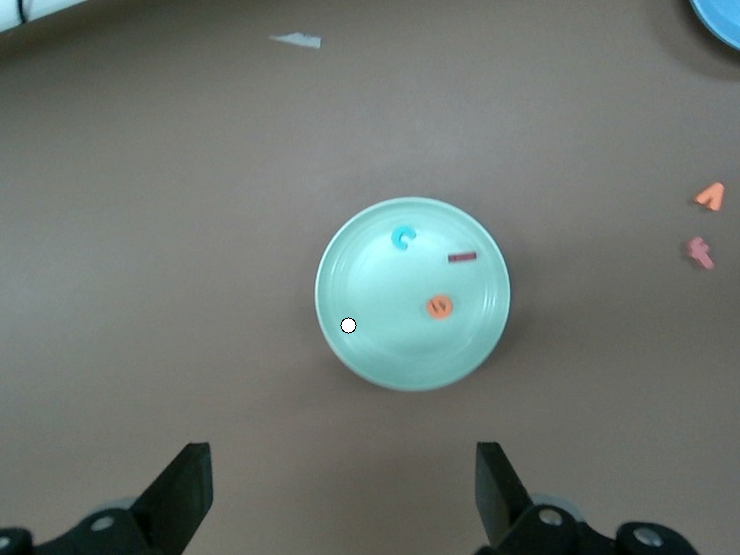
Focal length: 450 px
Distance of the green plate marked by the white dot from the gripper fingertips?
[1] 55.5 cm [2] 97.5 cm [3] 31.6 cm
3

